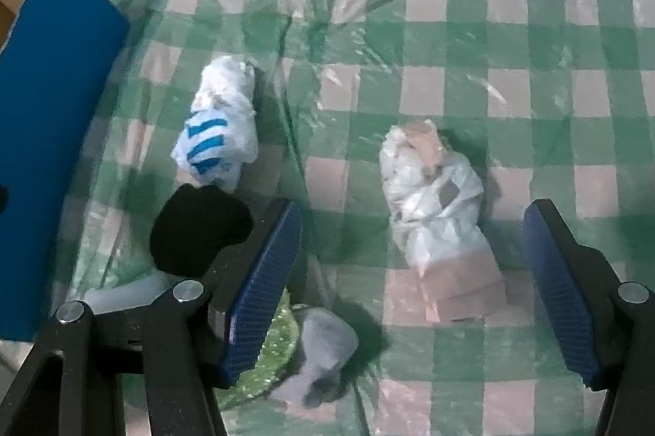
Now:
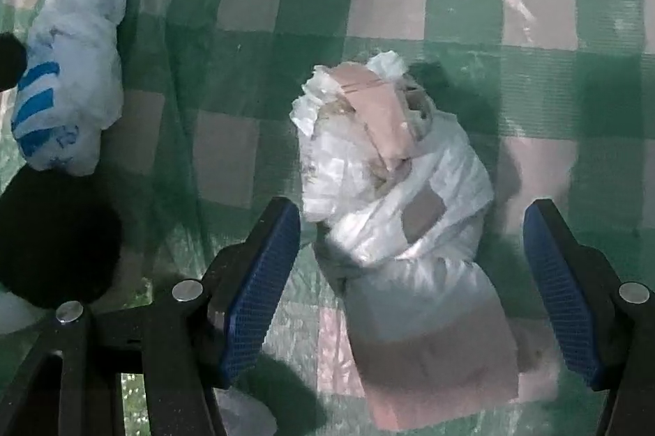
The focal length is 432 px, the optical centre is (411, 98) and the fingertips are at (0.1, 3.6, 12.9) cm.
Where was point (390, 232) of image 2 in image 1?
[433, 201]
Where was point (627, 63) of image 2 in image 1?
[562, 123]
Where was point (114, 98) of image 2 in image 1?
[256, 144]
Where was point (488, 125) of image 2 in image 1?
[481, 161]
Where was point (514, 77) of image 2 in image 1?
[495, 134]
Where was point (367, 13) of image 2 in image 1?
[410, 100]
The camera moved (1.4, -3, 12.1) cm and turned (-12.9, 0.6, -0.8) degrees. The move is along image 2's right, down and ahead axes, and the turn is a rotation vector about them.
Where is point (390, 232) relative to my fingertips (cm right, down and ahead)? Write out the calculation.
Match in image 1: (433, 201)
Lens distortion: small
Corrected for the turn = (433, 201) rotated by (12.9, -0.6, 0.8) degrees = (427, 102)
Shift in y = 102 - 232 = -130 px
Pixels from centre = 102 - 98 = 4 px
Depth = (focal length * move down - pixels from centre * move ahead) / shift = (432 * (-3) - 4 * 12.1) / (-130) = (-1296 - 48.4) / (-130) = -1344.4 / (-130) = 10.3 cm
Right of the camera ~ -0.5 cm
Down from the camera ~ 3.4 cm
Offset = (right, down, depth) - fingertips = (-0.5, 3.4, 10.3) - (0.1, 3.6, 12.9) = (-0.6, -0.2, -2.6) cm
Between the fingers? yes
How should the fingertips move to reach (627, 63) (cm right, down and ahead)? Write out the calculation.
Match in image 1: (562, 123)
Lens distortion: too large to triangulate
Depth by eye ~ 15.2 cm
Right of the camera ~ 8.4 cm
Down from the camera ~ -1.4 cm
Offset = (right, down, depth) - fingertips = (8.4, -1.4, 15.2) - (0.1, 3.6, 12.9) = (8.3, -5.0, 2.3) cm
Between the fingers? no
